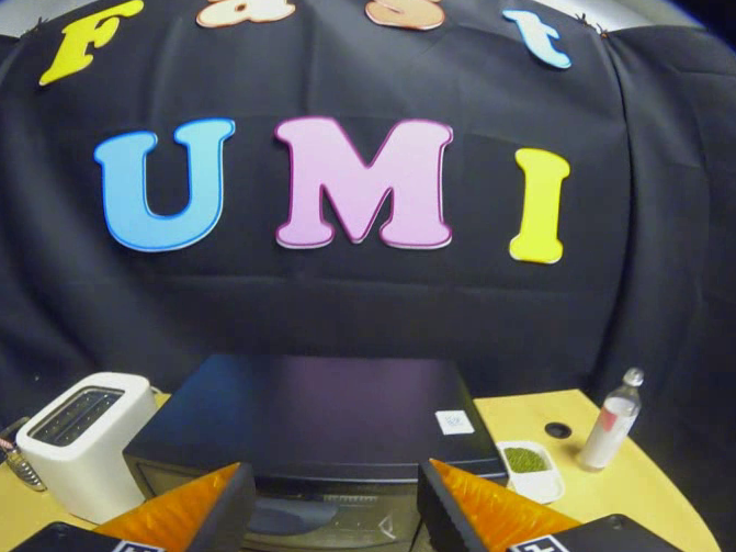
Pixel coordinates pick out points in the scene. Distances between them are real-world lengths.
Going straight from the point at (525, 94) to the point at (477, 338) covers 764 mm.
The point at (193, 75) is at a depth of 656 mm.
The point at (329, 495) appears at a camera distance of 203 mm.
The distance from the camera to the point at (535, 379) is 925 mm.
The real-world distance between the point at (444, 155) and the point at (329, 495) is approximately 784 mm.
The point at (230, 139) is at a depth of 702 mm.
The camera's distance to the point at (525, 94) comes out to 781 mm.
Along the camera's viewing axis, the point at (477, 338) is 868 mm out.
